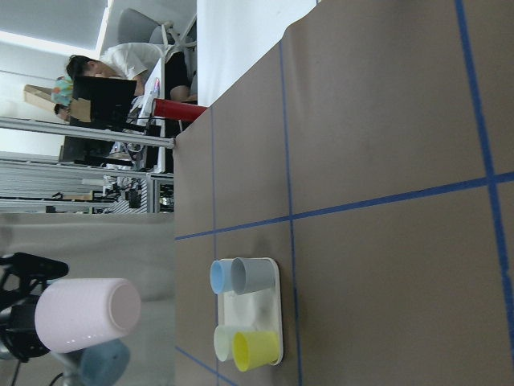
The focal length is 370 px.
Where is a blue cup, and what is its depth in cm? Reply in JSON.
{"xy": [220, 267], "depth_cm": 86.2}
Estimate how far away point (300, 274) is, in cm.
72.2
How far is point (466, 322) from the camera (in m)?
0.435
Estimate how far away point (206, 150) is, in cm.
119.9
